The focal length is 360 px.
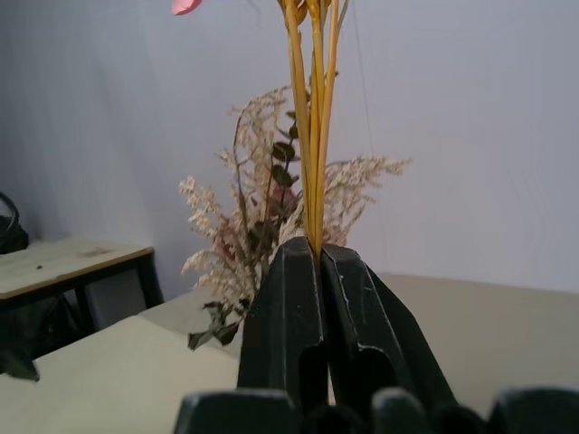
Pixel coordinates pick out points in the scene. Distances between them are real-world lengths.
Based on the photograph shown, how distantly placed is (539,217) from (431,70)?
29.9 cm

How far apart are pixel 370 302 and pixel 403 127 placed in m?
0.661

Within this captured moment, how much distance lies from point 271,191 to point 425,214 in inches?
21.03

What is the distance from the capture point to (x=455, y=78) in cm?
59.0

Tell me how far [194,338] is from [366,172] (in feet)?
0.604

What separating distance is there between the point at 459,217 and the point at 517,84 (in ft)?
0.766

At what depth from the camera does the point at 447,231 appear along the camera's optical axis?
667 mm

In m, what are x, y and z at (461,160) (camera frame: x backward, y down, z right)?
(-0.619, -0.098, 0.308)

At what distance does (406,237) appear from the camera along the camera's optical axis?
72.2cm

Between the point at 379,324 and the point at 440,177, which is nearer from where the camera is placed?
the point at 379,324

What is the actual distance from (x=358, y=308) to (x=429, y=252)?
0.691 metres

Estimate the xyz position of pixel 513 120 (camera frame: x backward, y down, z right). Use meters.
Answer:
(-0.554, -0.151, 0.358)

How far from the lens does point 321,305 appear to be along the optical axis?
0.066 meters

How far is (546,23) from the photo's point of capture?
1.628 ft

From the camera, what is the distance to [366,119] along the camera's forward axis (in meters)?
0.709

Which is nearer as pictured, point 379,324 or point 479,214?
point 379,324

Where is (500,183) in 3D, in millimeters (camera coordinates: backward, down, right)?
(-590, -55, 359)

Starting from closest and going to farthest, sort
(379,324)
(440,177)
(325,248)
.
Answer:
(379,324), (325,248), (440,177)

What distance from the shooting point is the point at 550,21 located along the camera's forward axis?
1.619ft

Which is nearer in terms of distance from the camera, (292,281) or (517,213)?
(292,281)

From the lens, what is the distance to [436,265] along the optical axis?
69.8cm

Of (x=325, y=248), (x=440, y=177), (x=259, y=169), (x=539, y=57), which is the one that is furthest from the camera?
(x=440, y=177)

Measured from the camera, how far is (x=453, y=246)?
66.7 centimetres
